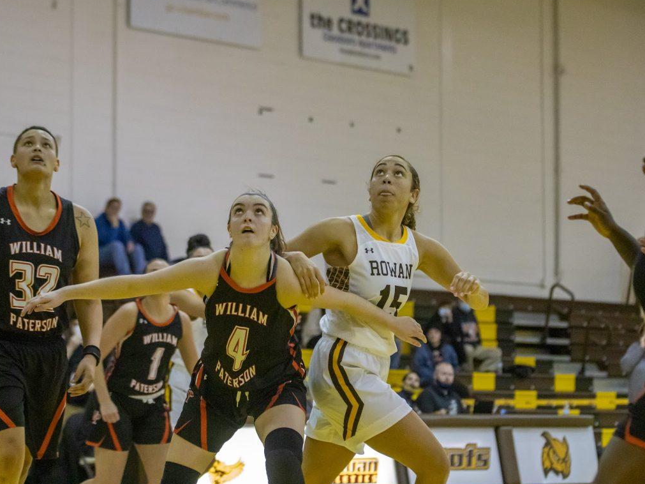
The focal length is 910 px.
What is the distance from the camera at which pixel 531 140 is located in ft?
60.4

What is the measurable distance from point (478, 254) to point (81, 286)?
45.8ft

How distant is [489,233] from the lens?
17.9 meters

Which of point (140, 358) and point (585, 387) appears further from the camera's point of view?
point (585, 387)

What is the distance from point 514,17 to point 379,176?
14507mm

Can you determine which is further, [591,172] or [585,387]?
[591,172]

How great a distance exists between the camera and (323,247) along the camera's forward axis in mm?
5036

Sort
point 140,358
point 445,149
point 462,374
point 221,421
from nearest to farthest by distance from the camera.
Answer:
1. point 221,421
2. point 140,358
3. point 462,374
4. point 445,149

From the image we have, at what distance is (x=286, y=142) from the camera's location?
15737 mm

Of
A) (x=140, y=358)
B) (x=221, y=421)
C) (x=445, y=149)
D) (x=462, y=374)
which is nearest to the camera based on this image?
(x=221, y=421)

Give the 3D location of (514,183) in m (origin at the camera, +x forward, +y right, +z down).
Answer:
(18.17, 3.84, -1.17)

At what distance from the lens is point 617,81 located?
64.7 ft

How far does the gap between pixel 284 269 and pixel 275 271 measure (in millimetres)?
44

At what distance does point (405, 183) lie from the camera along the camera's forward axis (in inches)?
200

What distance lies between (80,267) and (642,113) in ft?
56.8

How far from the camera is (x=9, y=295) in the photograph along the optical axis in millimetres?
4725

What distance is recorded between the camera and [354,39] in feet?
54.1

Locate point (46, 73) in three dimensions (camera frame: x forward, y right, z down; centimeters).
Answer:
(1379, -413, -252)

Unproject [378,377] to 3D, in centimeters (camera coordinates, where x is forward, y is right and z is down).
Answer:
(478, 29, 71)

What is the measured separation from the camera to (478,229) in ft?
58.1

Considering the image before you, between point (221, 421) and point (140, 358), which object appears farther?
point (140, 358)

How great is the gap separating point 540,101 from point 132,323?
45.7 ft

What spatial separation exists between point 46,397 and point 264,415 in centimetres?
125
